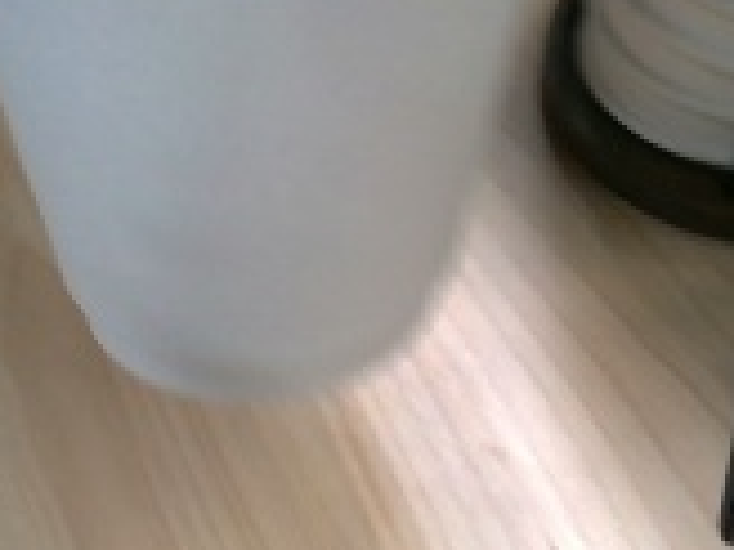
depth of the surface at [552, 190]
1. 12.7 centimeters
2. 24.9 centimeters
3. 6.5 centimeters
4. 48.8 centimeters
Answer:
2
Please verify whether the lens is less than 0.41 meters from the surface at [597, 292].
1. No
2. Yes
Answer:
2
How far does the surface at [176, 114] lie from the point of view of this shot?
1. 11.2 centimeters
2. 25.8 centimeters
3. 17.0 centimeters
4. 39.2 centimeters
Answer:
1
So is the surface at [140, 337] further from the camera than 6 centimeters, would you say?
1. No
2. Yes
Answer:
2
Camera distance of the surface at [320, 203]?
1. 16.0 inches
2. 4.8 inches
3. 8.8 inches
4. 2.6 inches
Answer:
2
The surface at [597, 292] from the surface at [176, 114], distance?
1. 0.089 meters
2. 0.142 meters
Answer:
2
